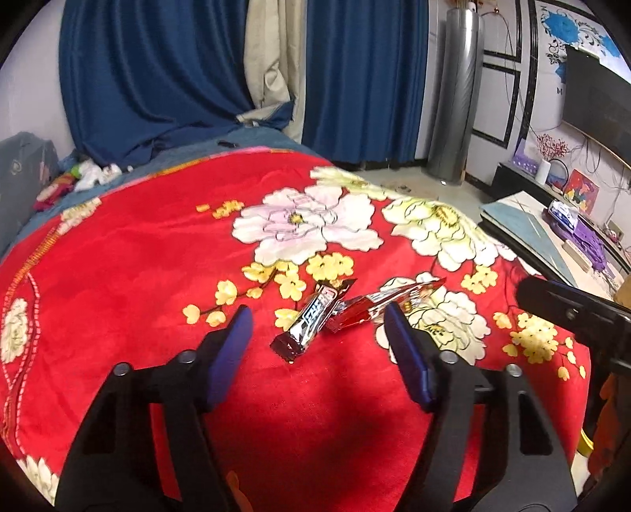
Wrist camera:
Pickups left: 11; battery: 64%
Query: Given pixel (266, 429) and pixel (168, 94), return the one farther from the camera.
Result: Pixel (168, 94), it's more distant.
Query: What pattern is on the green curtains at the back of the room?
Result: The curtains at the back are blue with a beige section, not green, and they look plain.
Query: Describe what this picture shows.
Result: A bed with a red floral cover has two wrapped snack bars lying on it, with black gripper jaws in the foreground, curtains behind, and a desk and a wall-mounted screen to the right.
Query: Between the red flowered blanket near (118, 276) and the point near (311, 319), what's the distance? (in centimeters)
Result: I get 20.1 cm.
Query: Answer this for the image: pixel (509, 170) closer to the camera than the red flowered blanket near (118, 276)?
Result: Nope
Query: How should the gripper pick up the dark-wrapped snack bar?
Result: Gently across its narrow width, without crushing it.
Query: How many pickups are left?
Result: There are 11 pickups left.
